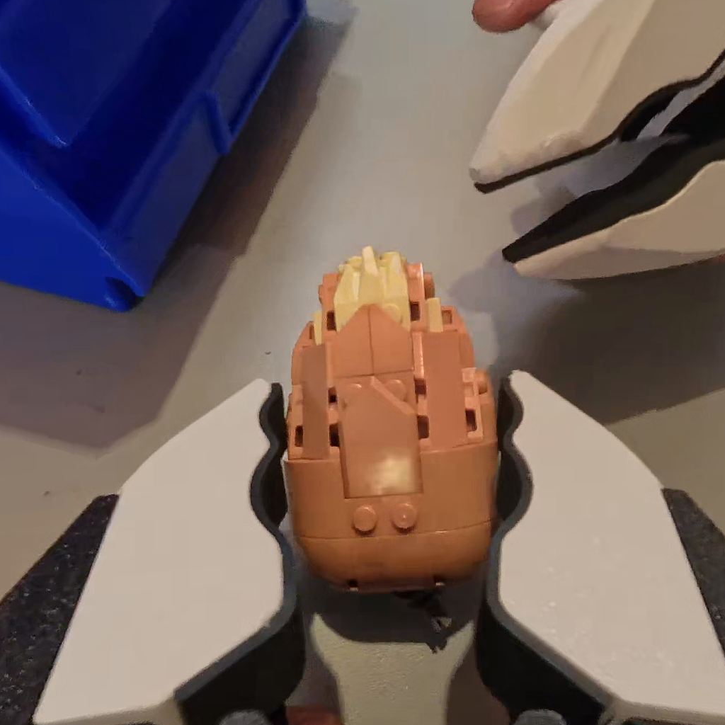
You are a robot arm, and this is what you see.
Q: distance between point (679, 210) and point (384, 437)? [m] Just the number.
0.079
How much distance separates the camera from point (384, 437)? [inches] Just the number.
4.4
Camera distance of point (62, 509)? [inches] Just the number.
6.6
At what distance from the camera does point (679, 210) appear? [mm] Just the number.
122
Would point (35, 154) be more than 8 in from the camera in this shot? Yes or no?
no
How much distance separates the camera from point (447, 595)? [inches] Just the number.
6.0
